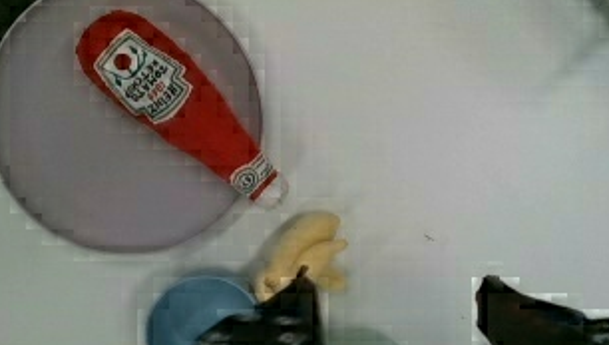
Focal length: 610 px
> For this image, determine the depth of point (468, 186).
56.5 cm
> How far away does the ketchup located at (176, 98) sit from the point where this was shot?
49.8 cm
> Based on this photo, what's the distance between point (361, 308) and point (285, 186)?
12.9 cm
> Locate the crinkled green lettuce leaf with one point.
no crinkled green lettuce leaf in view
